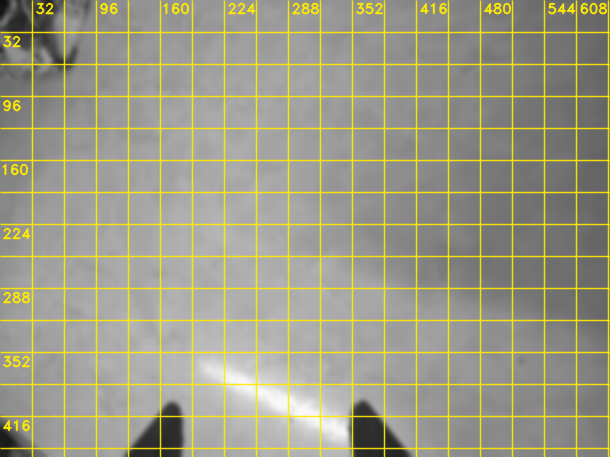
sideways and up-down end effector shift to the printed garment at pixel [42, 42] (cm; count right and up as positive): (-25.3, 14.2)
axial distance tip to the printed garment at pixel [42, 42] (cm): 34.2
